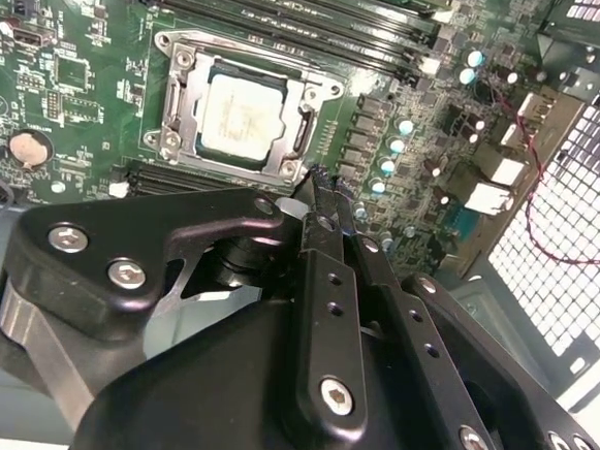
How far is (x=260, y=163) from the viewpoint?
0.244 metres

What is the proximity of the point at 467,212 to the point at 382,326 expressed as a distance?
0.196 m

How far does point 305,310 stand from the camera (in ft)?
0.260

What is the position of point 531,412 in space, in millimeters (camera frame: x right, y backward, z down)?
(47, -83, 38)

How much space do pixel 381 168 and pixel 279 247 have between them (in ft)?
0.501

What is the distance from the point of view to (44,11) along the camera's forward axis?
19.7 centimetres

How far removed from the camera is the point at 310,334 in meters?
0.072

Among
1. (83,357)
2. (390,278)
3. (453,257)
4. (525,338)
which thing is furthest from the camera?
(453,257)

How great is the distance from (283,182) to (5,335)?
19.1 cm

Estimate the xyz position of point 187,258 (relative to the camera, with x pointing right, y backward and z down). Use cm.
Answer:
(-2.5, -9.1, 0.7)

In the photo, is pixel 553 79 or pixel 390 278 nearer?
pixel 390 278

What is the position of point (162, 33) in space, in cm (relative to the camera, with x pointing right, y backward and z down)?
(-7.0, -20.5, -9.8)

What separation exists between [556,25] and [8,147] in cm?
30.8

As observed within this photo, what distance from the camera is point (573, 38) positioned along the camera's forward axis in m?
0.197

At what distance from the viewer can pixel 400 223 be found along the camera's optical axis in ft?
0.916

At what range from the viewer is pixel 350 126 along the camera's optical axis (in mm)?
239

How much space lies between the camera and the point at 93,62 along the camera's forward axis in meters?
0.212

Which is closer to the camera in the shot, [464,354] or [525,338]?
[464,354]

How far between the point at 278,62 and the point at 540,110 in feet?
0.478

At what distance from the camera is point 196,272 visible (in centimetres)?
10.5

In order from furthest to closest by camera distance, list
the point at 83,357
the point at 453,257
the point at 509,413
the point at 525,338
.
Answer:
the point at 453,257, the point at 525,338, the point at 509,413, the point at 83,357

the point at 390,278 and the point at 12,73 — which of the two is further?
the point at 12,73

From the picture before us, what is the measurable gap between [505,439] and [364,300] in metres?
0.042
